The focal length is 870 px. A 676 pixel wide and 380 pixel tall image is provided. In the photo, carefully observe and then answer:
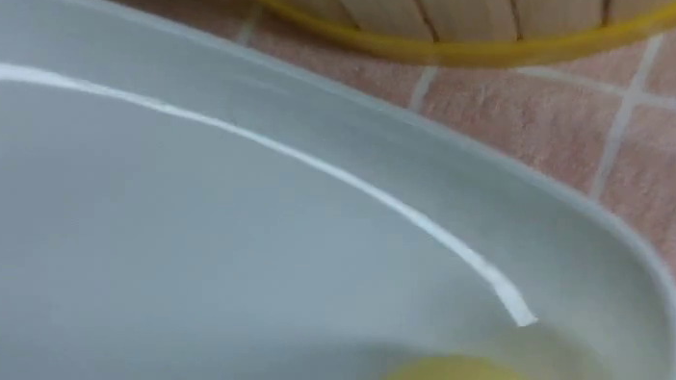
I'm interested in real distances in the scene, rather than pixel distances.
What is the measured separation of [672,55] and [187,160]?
128 millimetres

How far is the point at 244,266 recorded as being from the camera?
0.772ft

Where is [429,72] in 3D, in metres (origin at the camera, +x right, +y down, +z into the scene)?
(0.024, -0.031, 0.232)

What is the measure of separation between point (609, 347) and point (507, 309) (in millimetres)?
28

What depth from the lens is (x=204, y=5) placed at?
25.3 cm

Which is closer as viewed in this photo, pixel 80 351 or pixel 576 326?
pixel 576 326

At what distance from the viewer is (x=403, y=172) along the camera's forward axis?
0.215 meters

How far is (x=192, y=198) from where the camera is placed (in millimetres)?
241

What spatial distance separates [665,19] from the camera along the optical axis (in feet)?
0.684

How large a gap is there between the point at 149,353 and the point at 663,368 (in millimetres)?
136

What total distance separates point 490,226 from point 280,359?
0.221ft

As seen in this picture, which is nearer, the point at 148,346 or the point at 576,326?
the point at 576,326

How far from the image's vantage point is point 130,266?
245 millimetres

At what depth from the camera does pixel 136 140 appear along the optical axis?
245 mm

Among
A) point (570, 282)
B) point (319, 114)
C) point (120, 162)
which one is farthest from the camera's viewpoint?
point (120, 162)

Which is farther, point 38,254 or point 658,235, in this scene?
point 38,254

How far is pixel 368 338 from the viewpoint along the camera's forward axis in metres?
0.223

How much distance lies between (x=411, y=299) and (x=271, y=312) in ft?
0.127

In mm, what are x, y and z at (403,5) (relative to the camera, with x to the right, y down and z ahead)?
(15, -40, 194)

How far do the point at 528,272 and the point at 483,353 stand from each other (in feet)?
0.080

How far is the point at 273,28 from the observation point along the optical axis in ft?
0.810

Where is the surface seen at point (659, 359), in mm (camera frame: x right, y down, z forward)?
(79, 42, 208)

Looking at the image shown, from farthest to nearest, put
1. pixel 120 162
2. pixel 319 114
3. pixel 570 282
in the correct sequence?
pixel 120 162, pixel 319 114, pixel 570 282
